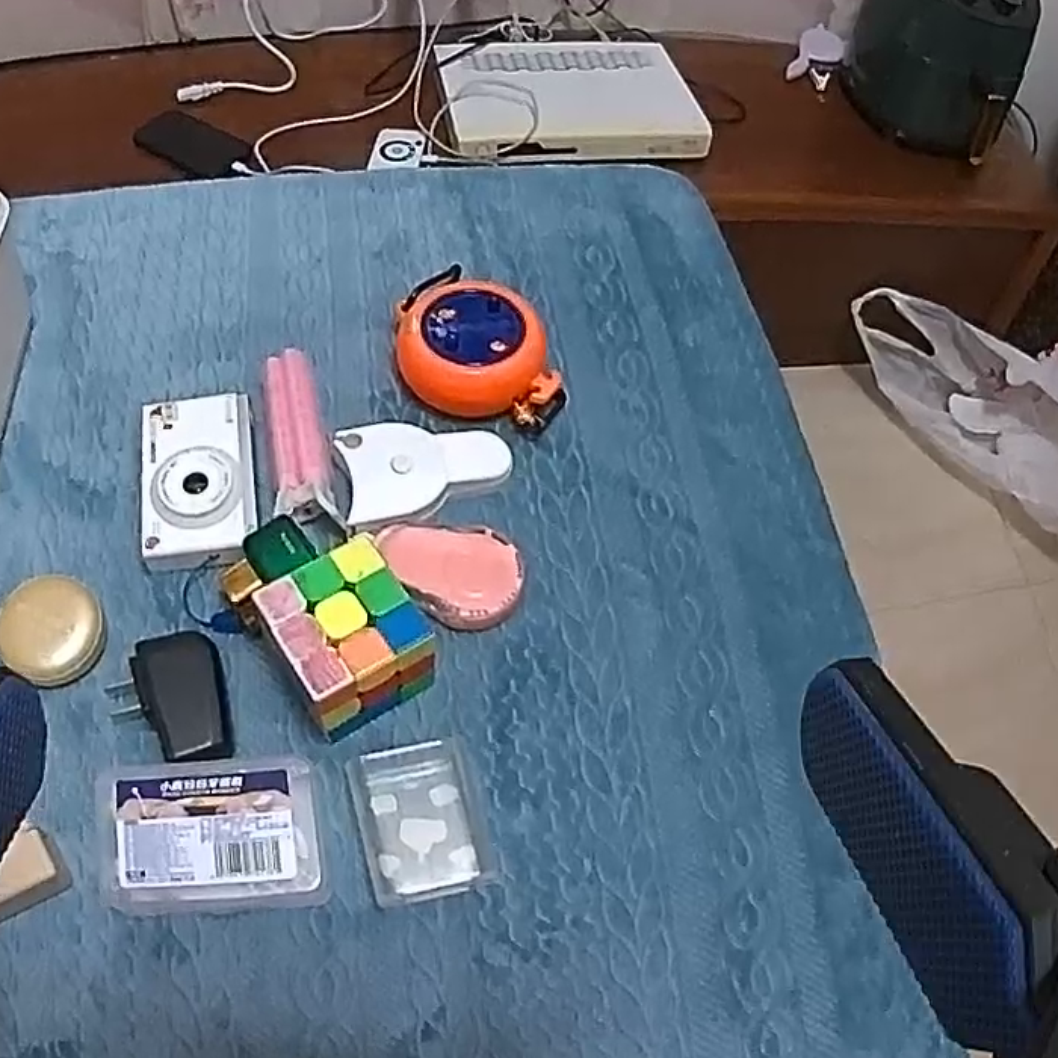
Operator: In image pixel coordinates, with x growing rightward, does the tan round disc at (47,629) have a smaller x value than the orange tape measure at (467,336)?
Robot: Yes.
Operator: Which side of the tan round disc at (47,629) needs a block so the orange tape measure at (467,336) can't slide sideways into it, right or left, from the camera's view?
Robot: Right.
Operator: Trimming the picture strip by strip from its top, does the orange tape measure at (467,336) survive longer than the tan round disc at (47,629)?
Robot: No.
